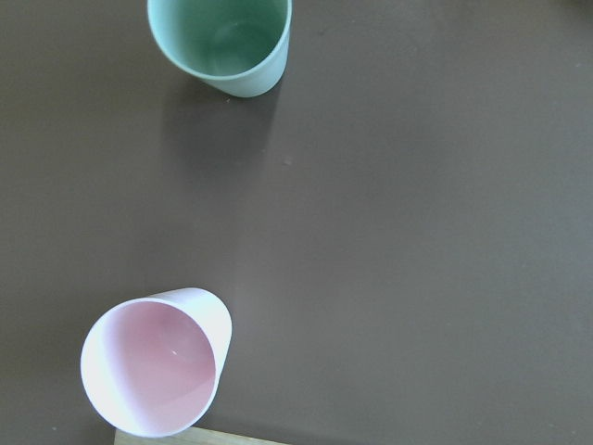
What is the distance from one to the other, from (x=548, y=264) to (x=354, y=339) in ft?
0.474

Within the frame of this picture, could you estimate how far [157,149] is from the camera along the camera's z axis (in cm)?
31.2

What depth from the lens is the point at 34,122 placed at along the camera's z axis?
0.317 metres

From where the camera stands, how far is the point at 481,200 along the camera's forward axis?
0.980 feet

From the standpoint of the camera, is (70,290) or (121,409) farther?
(70,290)

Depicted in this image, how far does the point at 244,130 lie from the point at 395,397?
0.722 ft

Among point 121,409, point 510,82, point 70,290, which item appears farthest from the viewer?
point 70,290

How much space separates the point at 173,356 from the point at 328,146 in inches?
7.44

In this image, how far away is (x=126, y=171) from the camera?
314mm

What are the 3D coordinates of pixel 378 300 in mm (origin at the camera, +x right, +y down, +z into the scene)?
(58, 57, 306)

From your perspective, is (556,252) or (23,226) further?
(23,226)

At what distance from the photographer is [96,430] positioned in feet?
1.059

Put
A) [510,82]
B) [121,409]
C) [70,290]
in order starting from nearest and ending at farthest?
[121,409] < [510,82] < [70,290]

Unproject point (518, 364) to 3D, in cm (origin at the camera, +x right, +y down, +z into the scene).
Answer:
(15.5, 10.1, 30.1)

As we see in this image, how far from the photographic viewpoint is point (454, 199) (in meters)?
0.300

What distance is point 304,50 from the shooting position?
0.992 ft

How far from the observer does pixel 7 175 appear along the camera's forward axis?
0.320 metres

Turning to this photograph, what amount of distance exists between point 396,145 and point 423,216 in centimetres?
5.4

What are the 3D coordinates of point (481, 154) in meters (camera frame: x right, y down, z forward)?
(0.127, -0.046, 0.297)

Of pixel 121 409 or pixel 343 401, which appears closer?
pixel 121 409

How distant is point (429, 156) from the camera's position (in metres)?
0.300

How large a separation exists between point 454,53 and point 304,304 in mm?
205

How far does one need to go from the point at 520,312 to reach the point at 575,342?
0.044 meters
